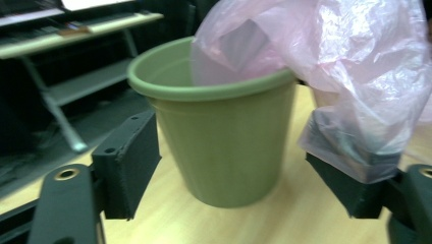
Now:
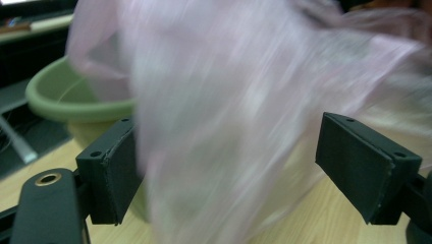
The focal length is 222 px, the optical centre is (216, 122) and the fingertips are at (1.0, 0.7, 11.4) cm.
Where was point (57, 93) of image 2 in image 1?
[148, 75]
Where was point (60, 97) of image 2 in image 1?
[150, 79]
